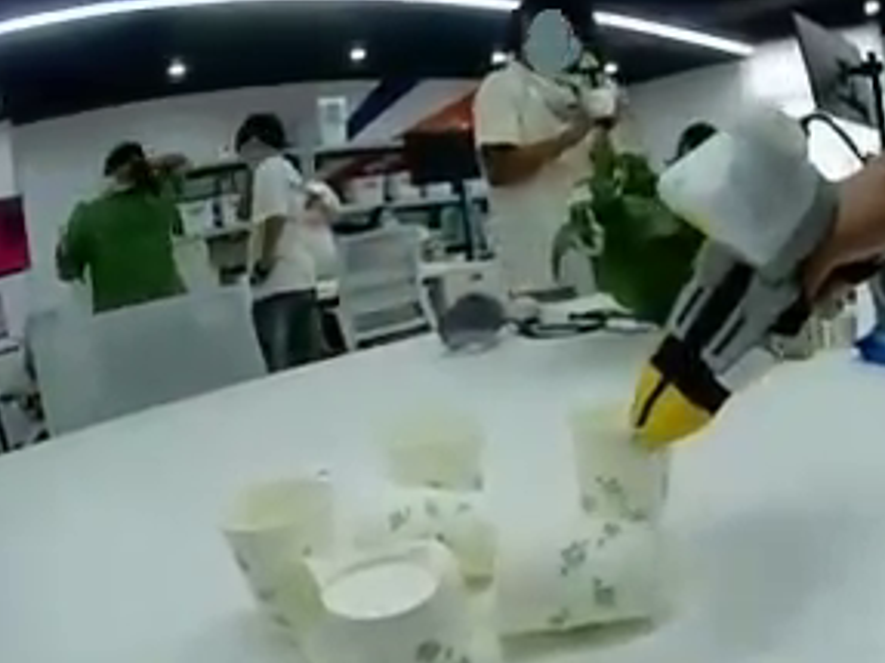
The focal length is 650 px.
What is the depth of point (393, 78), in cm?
581.0
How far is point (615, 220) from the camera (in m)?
0.851
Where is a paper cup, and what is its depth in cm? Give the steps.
Pixel: (624, 479)
Opposite edges: (578, 465), (667, 465)
Apparent span = 667 − 578 = 89 px
Actual span ≈ 5.6 cm
Depth = focal length × actual span / apparent span = 650 × 5.6 / 89 = 40.9 cm
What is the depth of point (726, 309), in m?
0.371
